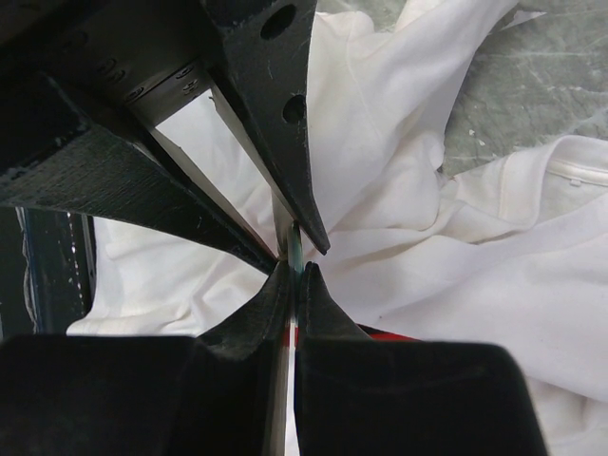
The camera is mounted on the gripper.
I'd like the distance from the camera to the spot at (275, 95).
(A) 36 cm
(B) 9 cm
(C) 18 cm
(B)
depth from camera for the spot at (393, 49)
(A) 22 cm
(B) 32 cm
(A)
Work out whether the spot at (144, 169) or the spot at (456, 61) is the more distant one.
(A) the spot at (456, 61)
(B) the spot at (144, 169)
(A)
how far between the spot at (397, 294) and the spot at (199, 323)
(A) 17 cm
(B) 10 cm
(A)
From where this photo was taken, how far away is the spot at (256, 297)?
(A) 10 cm
(B) 5 cm
(C) 21 cm
(A)
